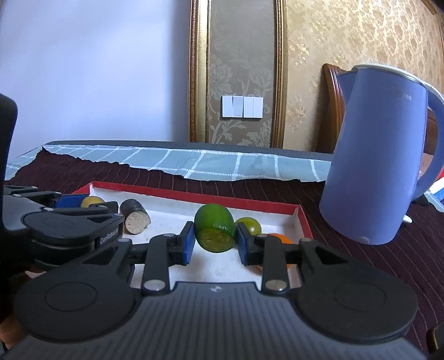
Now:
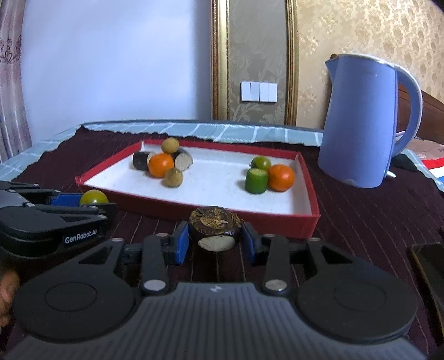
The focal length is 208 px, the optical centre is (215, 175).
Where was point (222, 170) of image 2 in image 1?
hidden
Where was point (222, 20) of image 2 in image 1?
[202, 25]
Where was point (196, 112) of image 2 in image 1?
[171, 130]
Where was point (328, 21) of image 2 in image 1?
[319, 27]
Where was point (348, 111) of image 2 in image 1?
[370, 147]
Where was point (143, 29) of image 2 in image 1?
[116, 36]
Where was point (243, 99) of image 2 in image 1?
[224, 115]
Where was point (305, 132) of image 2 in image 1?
[298, 160]
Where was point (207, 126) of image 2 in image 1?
[179, 153]
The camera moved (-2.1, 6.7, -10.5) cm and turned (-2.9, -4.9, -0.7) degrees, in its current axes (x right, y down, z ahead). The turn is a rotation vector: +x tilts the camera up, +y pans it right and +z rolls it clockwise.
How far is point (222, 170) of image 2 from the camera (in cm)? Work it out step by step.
Match in image 1: hidden, so can't triangulate
Depth ≈ 35.7 cm
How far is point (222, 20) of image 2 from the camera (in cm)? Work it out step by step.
Match in image 1: (202, 25)
Lens distortion: too large to triangulate
Depth ≈ 72.8 cm
